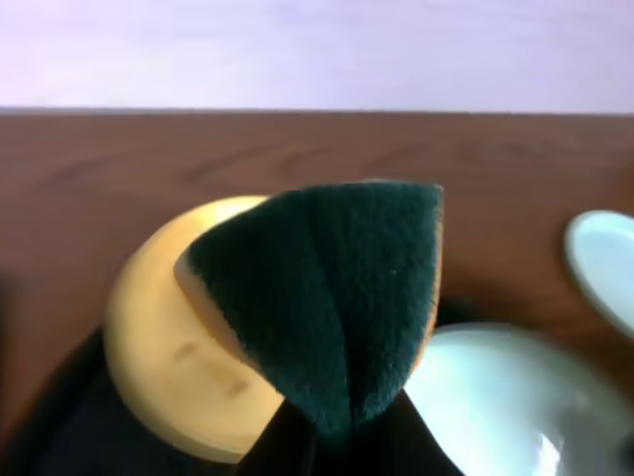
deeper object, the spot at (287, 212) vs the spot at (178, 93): The spot at (178, 93)
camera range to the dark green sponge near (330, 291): 0.08 metres
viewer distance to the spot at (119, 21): 0.40 metres
